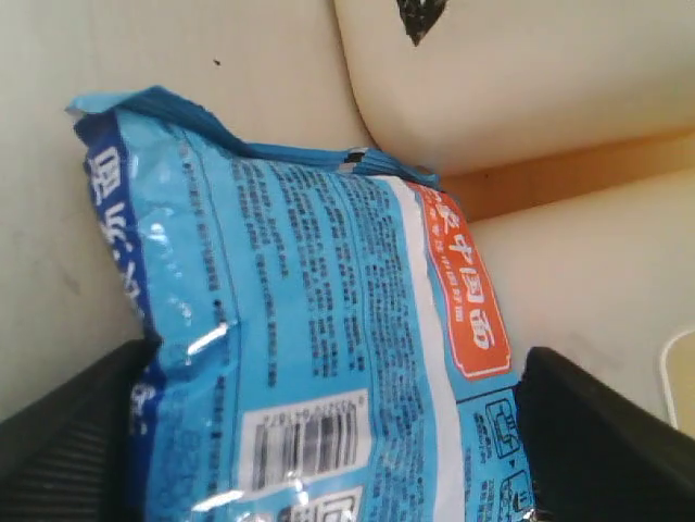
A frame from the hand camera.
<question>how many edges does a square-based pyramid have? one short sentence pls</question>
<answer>A square-based pyramid has eight edges.</answer>
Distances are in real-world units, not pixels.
<question>Straight-line distance, the point at (73, 175) to the point at (243, 281)? Round it.</question>
<answer>5 centimetres.</answer>
<question>The packet at (327, 315) further away than the point at (450, 92)? Write 1 for yes and 0 for no.</question>
<answer>0</answer>
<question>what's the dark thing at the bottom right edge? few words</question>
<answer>a gripper finger</answer>
<question>How far is the point at (376, 367) from where the picture was taken? Round it.</question>
<answer>13 centimetres.</answer>
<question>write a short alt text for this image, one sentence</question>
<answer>A blue food packet with Chinese text and a barcode sits between two dark gripper fingers.</answer>
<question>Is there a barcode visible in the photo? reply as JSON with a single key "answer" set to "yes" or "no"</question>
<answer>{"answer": "yes"}</answer>
